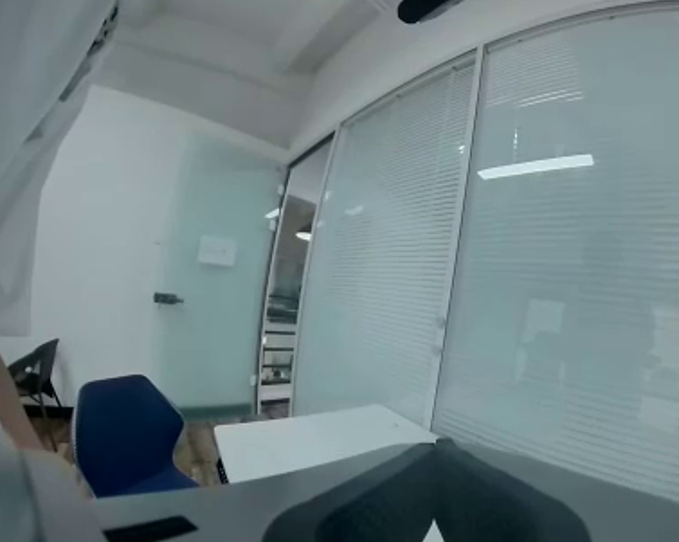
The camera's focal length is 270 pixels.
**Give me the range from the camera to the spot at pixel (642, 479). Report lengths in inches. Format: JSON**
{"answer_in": 9.3}

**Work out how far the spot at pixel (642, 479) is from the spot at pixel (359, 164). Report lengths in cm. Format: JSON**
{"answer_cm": 168.5}

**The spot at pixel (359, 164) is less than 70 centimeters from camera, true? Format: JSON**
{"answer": false}

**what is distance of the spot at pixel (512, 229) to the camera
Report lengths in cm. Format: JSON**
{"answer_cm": 66.5}

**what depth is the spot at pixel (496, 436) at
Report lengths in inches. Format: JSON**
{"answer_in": 22.7}

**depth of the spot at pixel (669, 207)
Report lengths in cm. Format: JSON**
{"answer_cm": 31.4}

